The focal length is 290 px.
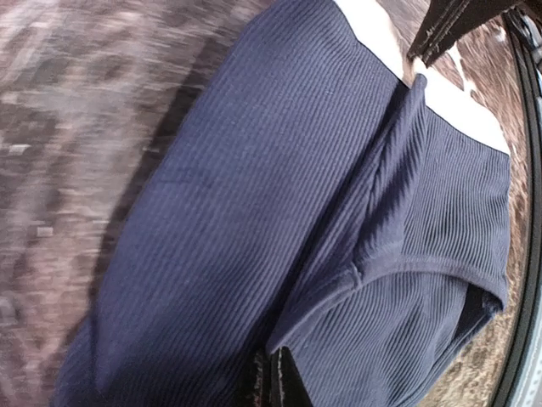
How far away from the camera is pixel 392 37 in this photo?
5.37 inches

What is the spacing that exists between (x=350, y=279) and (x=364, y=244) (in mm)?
15

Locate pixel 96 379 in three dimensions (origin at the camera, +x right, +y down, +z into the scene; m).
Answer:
(-0.064, 0.065, 0.081)

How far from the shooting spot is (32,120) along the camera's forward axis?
8.5cm

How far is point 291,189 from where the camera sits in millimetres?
107

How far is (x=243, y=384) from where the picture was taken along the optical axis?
67 millimetres

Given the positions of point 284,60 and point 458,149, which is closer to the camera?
point 284,60

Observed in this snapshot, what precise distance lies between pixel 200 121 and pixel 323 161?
0.161 feet

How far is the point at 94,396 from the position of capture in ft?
0.255

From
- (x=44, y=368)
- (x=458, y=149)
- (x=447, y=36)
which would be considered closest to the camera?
(x=44, y=368)

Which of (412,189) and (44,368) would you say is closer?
(44,368)

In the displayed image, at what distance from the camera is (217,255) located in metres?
0.096

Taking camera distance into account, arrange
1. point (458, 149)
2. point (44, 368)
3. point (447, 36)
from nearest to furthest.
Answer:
1. point (44, 368)
2. point (447, 36)
3. point (458, 149)

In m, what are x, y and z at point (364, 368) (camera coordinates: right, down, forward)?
(0.043, 0.074, 0.112)

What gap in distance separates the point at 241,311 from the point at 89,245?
5.8cm

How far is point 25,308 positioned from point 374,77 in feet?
0.589

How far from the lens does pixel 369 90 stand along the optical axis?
125 mm

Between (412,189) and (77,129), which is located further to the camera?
(412,189)

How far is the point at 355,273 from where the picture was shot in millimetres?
105

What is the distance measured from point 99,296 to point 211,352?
1.73 inches

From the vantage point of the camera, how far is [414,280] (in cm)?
12.2

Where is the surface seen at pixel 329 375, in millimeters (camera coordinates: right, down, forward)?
(25, 72, 106)

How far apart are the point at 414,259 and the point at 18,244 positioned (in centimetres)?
16.6
